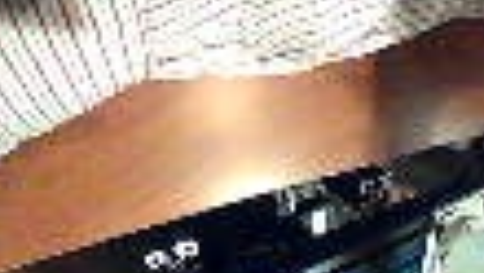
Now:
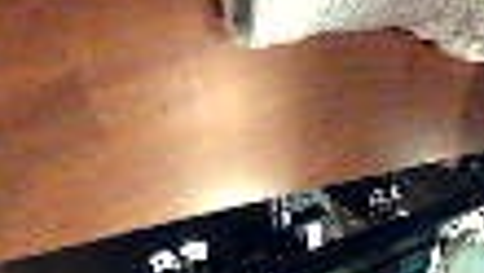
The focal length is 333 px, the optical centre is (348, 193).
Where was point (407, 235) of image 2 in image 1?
[403, 223]
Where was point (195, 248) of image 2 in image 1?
[189, 246]
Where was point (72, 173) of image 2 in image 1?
[53, 192]
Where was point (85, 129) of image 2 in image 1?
[60, 153]
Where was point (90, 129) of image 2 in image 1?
[64, 152]
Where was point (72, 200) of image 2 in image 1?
[56, 215]
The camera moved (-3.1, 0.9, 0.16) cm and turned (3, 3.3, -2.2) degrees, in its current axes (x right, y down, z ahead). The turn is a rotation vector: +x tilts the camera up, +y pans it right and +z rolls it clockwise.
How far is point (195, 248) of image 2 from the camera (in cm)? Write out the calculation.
Same point in image 1: (189, 246)
Lens distortion: too large to triangulate
Depth by eye ≈ 27.3 cm
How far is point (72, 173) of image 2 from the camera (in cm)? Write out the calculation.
Same point in image 1: (53, 192)
Lens distortion: too large to triangulate
Depth by eye ≈ 12.0 cm
